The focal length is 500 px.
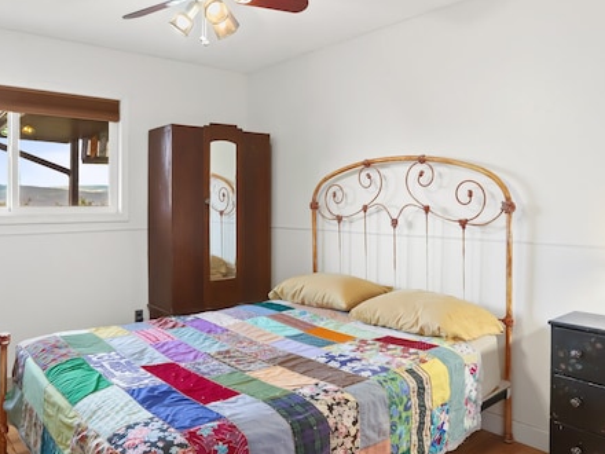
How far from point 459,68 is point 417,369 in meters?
1.86

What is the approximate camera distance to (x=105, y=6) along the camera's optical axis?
116 inches

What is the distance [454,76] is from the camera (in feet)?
10.3

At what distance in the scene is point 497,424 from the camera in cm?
306

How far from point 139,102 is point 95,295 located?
1.60m

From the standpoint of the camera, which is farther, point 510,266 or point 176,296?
point 176,296

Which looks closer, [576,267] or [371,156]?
[576,267]

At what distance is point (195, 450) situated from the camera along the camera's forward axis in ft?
5.18

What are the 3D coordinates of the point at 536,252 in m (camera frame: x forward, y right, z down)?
(2.84, 1.27, 0.13)

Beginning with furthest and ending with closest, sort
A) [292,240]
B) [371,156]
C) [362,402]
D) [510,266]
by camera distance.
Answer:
[292,240]
[371,156]
[510,266]
[362,402]

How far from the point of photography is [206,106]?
4455mm

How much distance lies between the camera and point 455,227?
10.5ft

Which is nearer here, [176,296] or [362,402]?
[362,402]

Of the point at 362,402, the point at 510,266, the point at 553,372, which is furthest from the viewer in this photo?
the point at 510,266

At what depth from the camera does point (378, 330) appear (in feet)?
9.43

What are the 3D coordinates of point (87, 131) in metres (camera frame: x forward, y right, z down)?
(3.88, -1.74, -0.77)

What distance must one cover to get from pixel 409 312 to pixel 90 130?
2815 millimetres

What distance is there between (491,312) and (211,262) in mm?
2060

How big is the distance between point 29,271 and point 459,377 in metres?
2.95

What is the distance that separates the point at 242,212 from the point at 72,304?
1.51 m

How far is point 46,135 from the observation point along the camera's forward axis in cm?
369

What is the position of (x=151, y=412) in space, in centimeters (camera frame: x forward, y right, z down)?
(177, -53, 64)

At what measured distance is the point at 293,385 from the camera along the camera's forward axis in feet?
6.74
